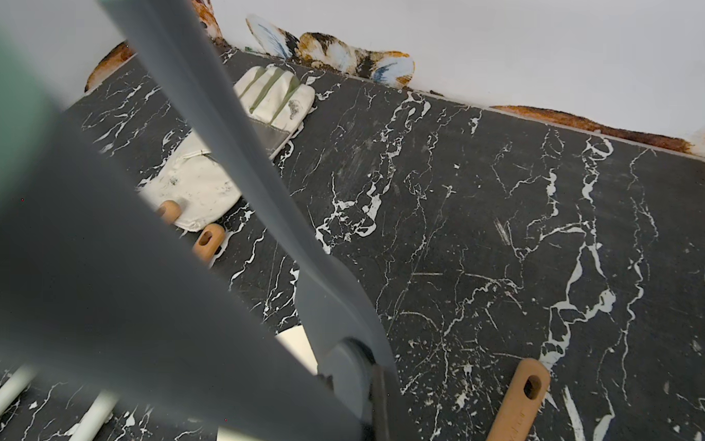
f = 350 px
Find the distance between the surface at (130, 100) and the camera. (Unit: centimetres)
51.8 centimetres
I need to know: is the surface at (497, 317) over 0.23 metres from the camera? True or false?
true
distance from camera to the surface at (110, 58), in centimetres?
62.9 centimetres
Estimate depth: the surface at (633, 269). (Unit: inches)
11.7 inches
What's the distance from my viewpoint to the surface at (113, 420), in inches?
11.7 inches
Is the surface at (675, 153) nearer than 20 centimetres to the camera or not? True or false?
false
